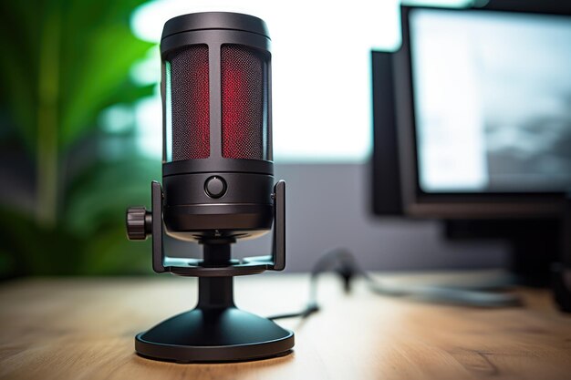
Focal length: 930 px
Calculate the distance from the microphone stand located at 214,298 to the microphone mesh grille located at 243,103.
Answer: 12.9 cm.
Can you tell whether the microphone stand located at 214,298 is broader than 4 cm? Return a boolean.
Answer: True
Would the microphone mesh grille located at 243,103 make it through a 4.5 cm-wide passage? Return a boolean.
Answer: True
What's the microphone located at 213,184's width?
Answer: 9.7 cm.
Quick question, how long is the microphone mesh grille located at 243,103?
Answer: 7.1 cm.
